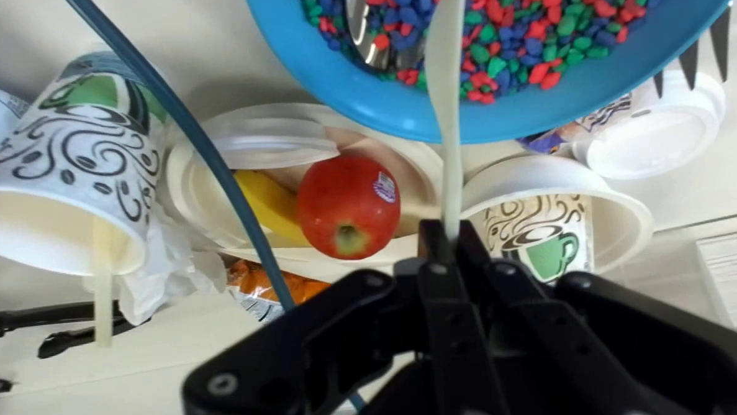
The distance from the camera to the banana at (x=267, y=204) is 34.4 centimetres.
The distance from the camera to the apple at (x=348, y=209) is 29.7 centimetres.
The distance from the camera to the paper cup at (x=82, y=171) is 21.2 centimetres.
The distance from the camera to the point at (x=430, y=155) is 31.2 centimetres.
The distance from the camera to the point at (x=167, y=2) is 23.8 centimetres.
The distance from the camera to the point at (x=412, y=25) is 19.6 centimetres.
The point at (x=671, y=99) lies at a distance from the point at (x=289, y=22) of about 21.5 centimetres.
From where the picture was taken, the point at (x=607, y=125) is about 26.3 centimetres away.
